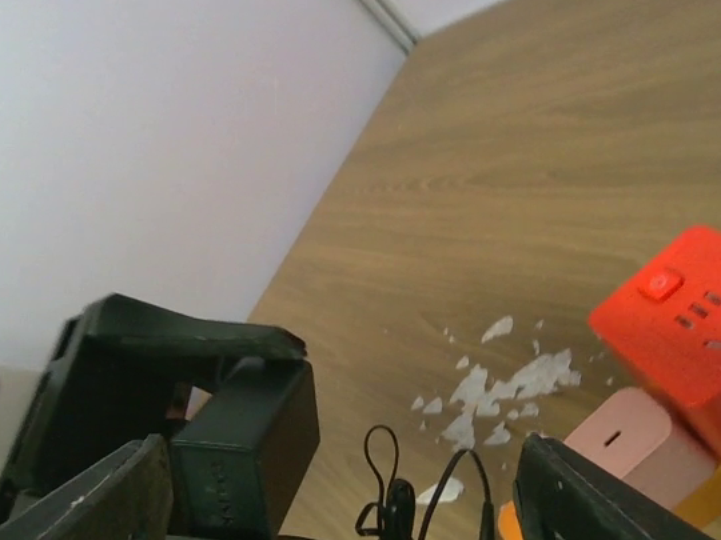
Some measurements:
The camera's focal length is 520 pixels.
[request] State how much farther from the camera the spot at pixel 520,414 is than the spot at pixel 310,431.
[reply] 15.4 centimeters.
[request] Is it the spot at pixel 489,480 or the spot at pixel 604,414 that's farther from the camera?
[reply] The spot at pixel 489,480.
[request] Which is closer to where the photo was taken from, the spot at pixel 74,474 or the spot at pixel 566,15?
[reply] The spot at pixel 74,474.
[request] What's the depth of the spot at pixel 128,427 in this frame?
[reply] 18.9 centimeters.
